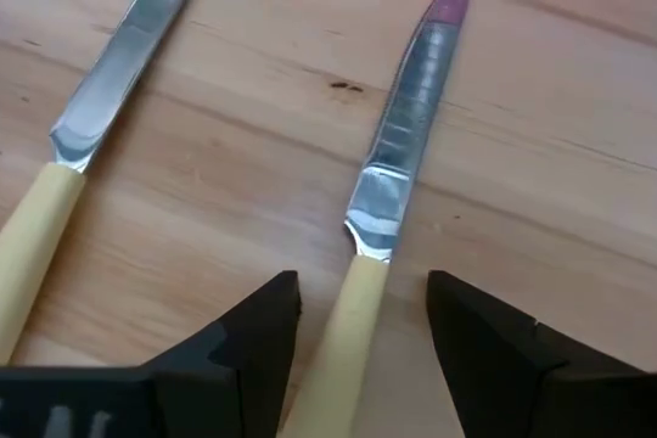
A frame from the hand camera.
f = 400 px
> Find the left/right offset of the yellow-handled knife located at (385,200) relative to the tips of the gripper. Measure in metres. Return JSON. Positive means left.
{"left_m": -0.006}
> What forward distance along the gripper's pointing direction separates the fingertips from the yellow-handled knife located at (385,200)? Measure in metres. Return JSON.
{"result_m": 0.010}
